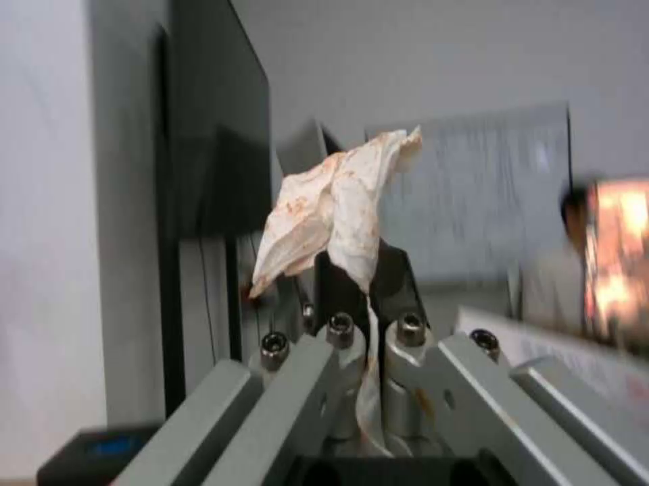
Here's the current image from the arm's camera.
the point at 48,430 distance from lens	0.8 m
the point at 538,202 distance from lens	2.6 m
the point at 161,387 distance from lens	1.0 m
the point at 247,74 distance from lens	1.2 m
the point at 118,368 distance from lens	0.8 m
